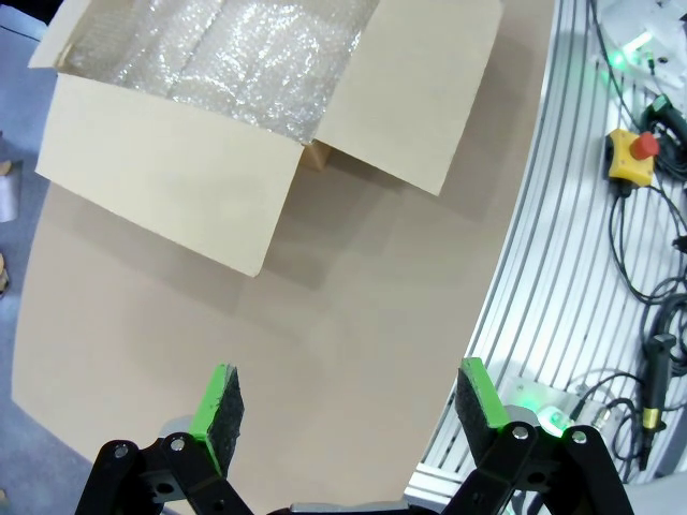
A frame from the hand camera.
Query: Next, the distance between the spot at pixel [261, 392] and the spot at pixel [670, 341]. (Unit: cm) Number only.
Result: 62.7
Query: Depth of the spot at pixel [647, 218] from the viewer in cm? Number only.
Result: 53.4
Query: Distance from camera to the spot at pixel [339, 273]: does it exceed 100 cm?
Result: No
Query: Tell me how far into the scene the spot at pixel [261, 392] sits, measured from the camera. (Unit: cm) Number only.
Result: 41.4
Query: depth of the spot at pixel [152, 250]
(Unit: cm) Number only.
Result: 42.5
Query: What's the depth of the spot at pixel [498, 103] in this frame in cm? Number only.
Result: 40.9
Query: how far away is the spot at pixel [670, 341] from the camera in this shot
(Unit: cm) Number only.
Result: 46.4
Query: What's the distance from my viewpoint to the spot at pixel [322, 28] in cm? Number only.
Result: 41.5
